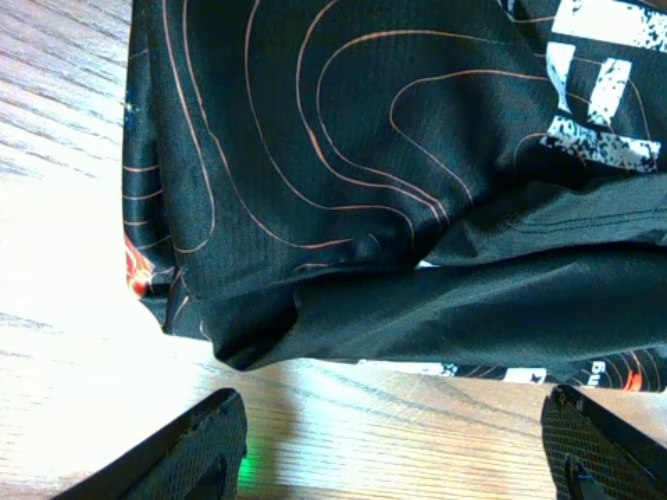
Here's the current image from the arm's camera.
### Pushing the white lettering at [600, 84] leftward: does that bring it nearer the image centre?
yes

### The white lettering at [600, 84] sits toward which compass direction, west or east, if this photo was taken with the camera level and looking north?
east

